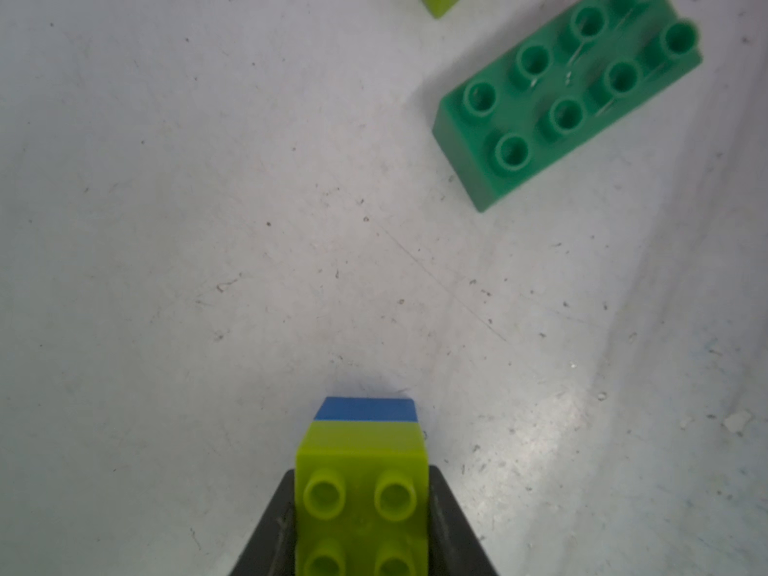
Right now, the lime-green square studded brick at (361, 468) is 3cm from the gripper tips.
